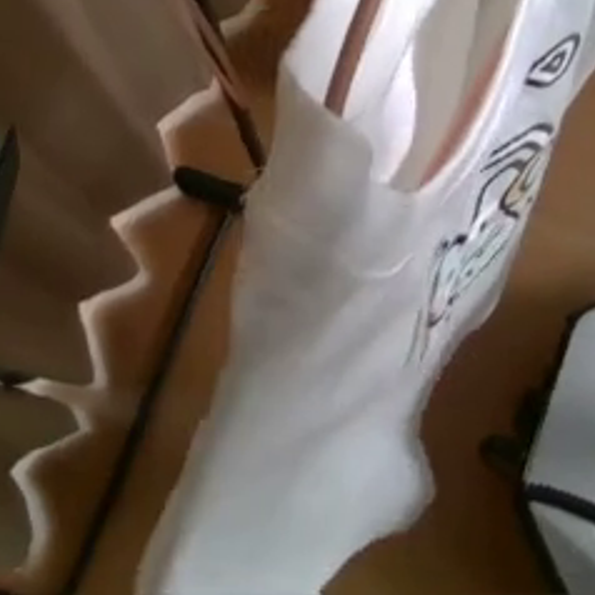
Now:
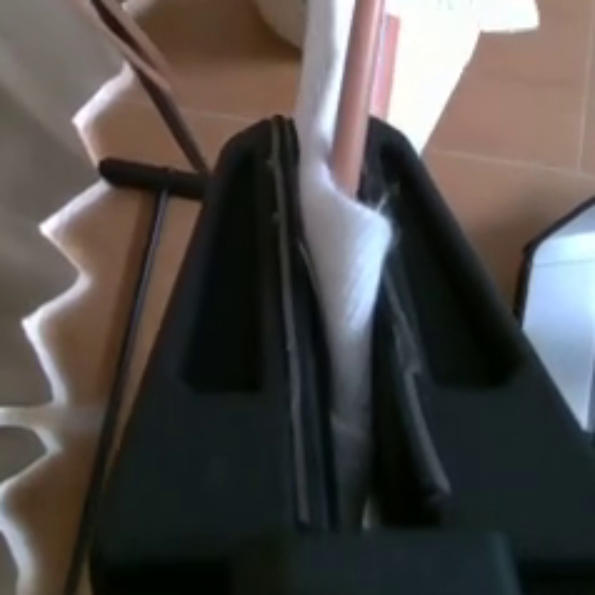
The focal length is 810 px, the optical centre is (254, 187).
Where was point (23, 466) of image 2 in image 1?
[55, 438]
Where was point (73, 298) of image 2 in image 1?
[130, 292]
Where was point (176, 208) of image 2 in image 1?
[235, 225]
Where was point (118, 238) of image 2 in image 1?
[181, 245]
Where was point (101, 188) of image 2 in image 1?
[173, 194]
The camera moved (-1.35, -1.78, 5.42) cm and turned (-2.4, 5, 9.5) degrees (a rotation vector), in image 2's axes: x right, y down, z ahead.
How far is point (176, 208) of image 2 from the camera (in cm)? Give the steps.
Same point in image 1: (235, 225)
Lens distortion: small
With the camera's turn undone = (235, 225) rotated by (2.4, -5, -9.5) degrees = (168, 200)
Disparity in x = 168 - 176 = -8 px, too small to triangulate
Depth by eye ≈ 137.3 cm
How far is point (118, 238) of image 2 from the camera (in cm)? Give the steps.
Same point in image 1: (181, 245)
Lens distortion: small
With the camera's turn undone = (181, 245) rotated by (2.4, -5, -9.5) degrees = (117, 229)
Disparity in y = 229 - 238 = -9 px, too small to triangulate
Depth by eye ≈ 137.4 cm
